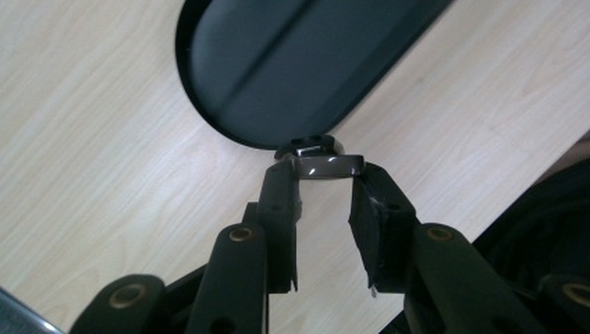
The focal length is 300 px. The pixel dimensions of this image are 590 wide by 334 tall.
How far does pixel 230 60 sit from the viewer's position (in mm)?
259

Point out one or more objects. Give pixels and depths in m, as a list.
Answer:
- rim lip [185,64]: 0.254 m

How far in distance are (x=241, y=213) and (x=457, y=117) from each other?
218mm

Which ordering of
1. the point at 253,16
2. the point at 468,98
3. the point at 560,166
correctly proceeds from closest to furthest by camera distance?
the point at 253,16, the point at 468,98, the point at 560,166

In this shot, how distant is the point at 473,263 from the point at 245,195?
233 millimetres

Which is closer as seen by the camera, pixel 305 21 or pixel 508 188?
pixel 305 21

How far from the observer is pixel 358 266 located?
0.969ft

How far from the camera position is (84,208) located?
27.3 centimetres

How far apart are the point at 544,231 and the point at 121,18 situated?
47.5 cm

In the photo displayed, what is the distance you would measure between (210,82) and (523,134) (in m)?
0.292

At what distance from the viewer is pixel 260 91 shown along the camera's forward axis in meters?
0.265

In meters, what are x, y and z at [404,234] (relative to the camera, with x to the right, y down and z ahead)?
(0.028, 0.017, 0.077)

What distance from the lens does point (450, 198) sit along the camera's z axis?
289 millimetres

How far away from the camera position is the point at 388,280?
0.265 feet

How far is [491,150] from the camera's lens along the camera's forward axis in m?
0.283

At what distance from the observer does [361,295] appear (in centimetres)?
30.0

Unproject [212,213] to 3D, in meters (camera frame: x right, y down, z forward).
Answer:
(-0.077, 0.043, 0.280)

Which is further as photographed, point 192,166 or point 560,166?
point 560,166
